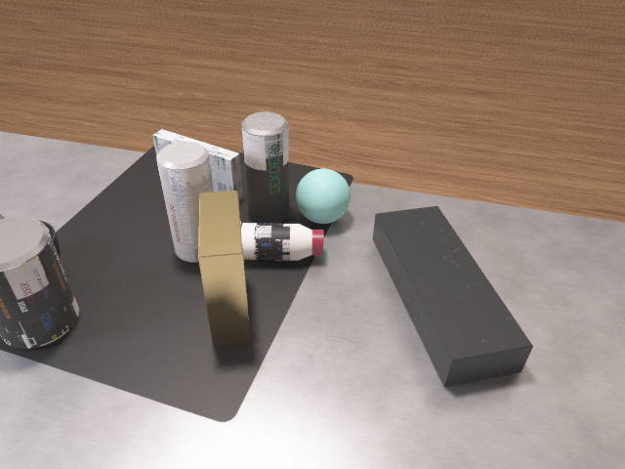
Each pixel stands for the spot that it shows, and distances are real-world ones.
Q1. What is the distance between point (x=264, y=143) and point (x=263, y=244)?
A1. about 113 millimeters

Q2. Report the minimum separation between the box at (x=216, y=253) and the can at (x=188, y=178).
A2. about 29 millimeters

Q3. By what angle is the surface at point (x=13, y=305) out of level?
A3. about 90 degrees

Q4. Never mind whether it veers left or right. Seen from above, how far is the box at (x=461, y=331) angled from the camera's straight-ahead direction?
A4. about 14 degrees

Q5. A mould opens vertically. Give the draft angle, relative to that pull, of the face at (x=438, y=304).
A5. about 90 degrees

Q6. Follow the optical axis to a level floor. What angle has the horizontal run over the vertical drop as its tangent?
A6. about 50 degrees

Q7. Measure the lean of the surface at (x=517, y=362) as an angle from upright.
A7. about 0 degrees

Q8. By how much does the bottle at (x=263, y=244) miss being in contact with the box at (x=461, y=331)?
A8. about 64 millimeters

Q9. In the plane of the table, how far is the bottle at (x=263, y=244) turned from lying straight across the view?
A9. about 0 degrees

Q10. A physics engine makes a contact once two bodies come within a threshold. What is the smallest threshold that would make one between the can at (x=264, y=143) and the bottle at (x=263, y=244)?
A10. about 31 millimeters

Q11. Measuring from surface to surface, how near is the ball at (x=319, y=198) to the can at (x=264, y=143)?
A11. about 9 millimeters

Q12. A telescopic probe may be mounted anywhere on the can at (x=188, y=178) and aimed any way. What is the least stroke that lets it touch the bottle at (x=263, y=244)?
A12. about 29 millimeters

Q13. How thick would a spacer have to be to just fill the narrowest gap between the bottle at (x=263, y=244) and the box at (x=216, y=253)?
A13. about 15 millimeters

